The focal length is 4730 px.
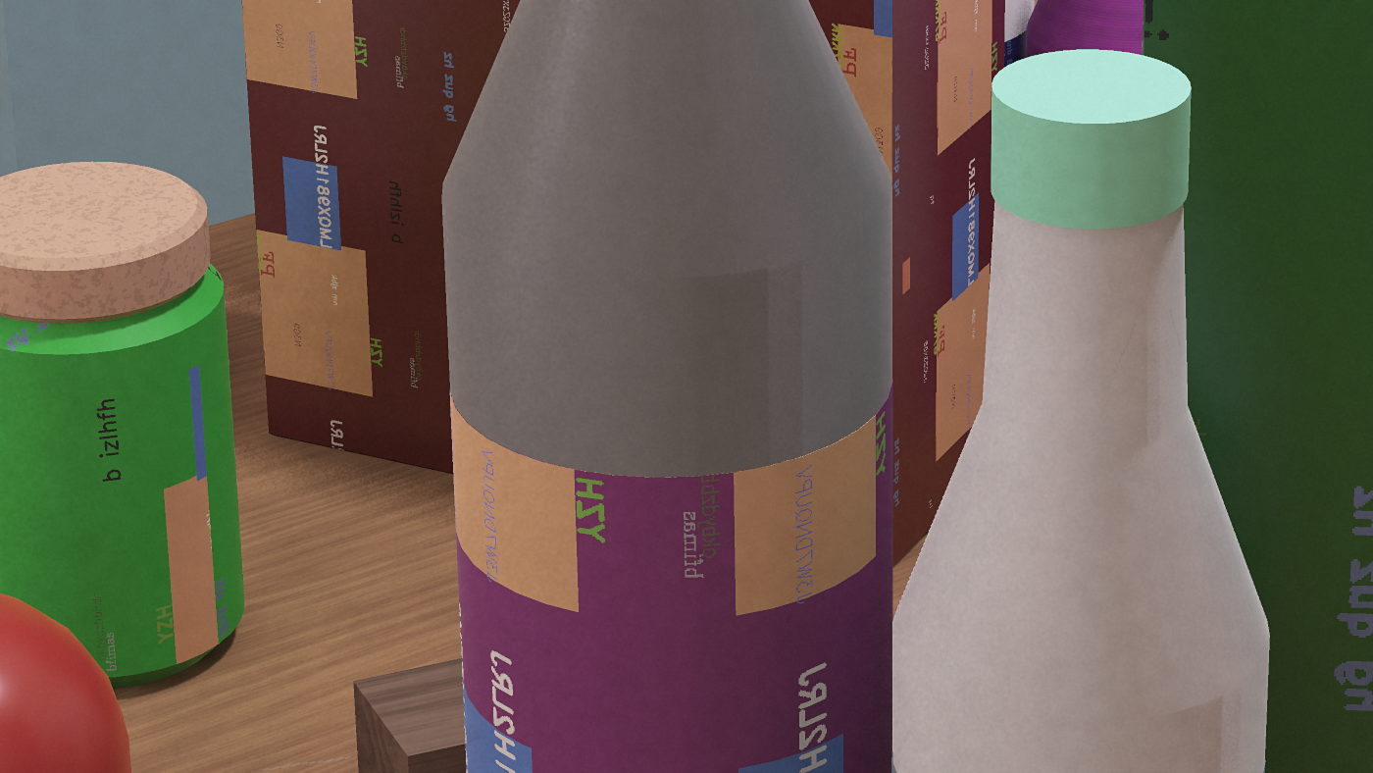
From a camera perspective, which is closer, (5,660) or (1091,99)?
(1091,99)

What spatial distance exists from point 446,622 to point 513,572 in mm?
254

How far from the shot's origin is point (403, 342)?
3.632 ft

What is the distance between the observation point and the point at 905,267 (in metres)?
1.044

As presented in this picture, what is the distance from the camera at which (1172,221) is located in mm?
716

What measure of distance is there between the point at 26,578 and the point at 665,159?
294mm

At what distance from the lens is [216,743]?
3.294 ft

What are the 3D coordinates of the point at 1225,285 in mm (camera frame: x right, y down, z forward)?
(89, -17, 777)

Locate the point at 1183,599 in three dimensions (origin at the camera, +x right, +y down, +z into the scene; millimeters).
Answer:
(77, 33, 730)

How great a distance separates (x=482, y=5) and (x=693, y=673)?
30.0 centimetres

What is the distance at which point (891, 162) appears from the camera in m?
1.026

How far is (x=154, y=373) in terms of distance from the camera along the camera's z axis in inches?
39.09

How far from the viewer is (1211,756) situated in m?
0.738

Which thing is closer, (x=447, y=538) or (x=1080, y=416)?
(x=1080, y=416)

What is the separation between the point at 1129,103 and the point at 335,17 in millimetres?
401

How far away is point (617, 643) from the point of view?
2.603ft

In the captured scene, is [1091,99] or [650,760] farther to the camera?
[650,760]

